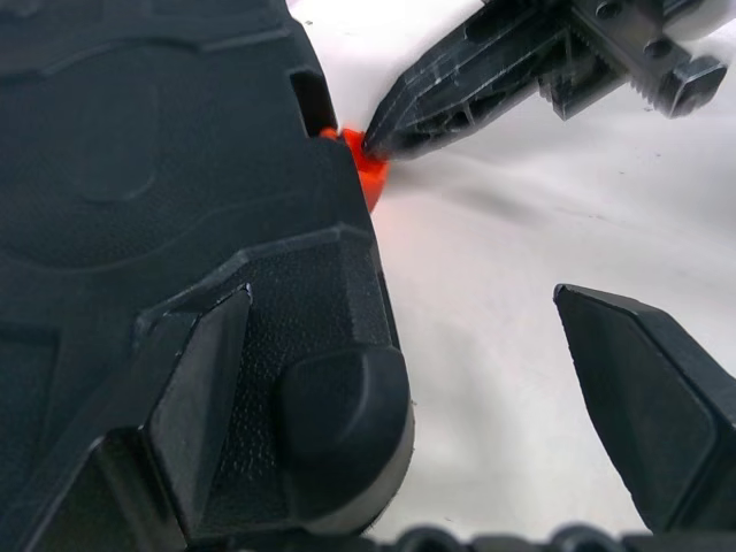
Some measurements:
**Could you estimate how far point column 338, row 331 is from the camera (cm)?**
It's roughly 10 centimetres from the lens.

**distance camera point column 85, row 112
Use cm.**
Roughly 14 centimetres.

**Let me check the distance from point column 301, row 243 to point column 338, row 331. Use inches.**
approx 1 inch

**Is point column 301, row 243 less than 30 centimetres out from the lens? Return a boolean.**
true

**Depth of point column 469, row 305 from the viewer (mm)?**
I'd estimate 159 millimetres.

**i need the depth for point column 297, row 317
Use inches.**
I'd say 4 inches.

